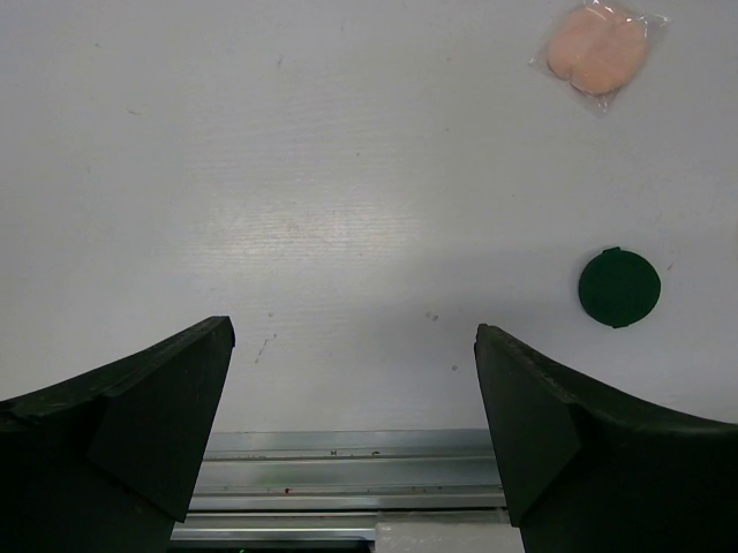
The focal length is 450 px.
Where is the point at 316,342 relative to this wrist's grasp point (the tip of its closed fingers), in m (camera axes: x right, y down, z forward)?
(-0.032, 0.029, 0.184)

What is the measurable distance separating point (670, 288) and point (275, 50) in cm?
32.3

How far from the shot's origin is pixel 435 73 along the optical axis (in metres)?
0.313

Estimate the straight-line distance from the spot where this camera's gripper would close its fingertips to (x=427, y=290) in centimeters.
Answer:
18.0

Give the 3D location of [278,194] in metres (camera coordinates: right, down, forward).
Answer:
(-0.066, -0.063, 0.329)

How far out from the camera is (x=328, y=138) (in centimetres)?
32.3

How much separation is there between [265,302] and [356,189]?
0.106 m

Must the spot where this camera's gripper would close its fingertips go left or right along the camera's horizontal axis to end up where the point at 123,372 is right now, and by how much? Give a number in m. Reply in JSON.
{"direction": "left", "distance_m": 0.045}

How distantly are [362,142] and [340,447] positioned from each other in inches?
8.87

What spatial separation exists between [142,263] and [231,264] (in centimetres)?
7.0

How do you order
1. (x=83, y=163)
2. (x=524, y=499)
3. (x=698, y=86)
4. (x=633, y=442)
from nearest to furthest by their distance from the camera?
(x=633, y=442), (x=524, y=499), (x=698, y=86), (x=83, y=163)

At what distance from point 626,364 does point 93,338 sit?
39.6 centimetres

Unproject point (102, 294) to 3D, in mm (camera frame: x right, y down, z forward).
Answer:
(-206, 11, 347)

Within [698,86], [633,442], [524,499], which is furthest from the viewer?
[698,86]

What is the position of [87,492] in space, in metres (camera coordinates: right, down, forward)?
(-0.047, 0.035, 0.075)

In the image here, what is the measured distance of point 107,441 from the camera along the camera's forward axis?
0.264ft

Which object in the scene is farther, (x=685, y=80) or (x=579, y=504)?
(x=685, y=80)

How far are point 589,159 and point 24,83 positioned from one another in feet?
1.380

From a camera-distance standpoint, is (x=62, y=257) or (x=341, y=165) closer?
(x=341, y=165)

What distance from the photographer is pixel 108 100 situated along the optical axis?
0.337 metres

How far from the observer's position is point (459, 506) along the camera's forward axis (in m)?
0.337

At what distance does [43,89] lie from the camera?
341 millimetres

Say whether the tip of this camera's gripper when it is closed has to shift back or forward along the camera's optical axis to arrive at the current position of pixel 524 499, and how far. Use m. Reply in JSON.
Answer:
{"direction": "back", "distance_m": 0.047}

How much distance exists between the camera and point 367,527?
1.114 ft

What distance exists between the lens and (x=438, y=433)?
33.1 centimetres

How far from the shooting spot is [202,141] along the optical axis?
0.332 meters

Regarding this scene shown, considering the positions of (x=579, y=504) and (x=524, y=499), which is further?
(x=524, y=499)
